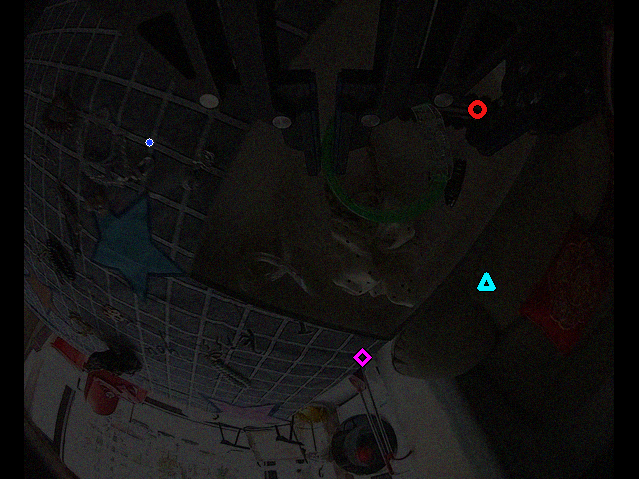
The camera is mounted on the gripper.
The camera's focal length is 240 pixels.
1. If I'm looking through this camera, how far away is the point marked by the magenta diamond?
30.8 cm
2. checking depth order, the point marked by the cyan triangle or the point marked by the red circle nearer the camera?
the point marked by the red circle
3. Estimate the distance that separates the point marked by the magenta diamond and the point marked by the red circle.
32.6 cm
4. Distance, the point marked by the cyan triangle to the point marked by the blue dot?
58.2 cm
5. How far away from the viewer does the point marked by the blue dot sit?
13.9 cm
